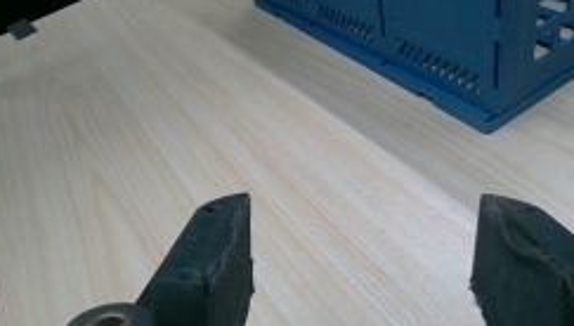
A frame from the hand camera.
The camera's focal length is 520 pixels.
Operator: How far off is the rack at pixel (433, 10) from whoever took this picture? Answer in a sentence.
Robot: The camera sees the rack at pixel (433, 10) at a depth of 9.8 inches.
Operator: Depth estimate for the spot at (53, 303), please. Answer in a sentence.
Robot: The depth of the spot at (53, 303) is 9.2 inches.
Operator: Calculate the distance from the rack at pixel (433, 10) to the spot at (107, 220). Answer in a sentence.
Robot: Measured in 3D, the distance from the rack at pixel (433, 10) to the spot at (107, 220) is 7.6 inches.
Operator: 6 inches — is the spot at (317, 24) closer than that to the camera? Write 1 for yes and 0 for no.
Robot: 0
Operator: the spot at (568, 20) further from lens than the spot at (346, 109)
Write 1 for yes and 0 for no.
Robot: 0
